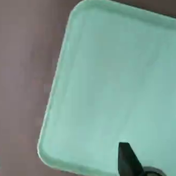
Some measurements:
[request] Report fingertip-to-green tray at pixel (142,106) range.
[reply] About 18.5 centimeters.
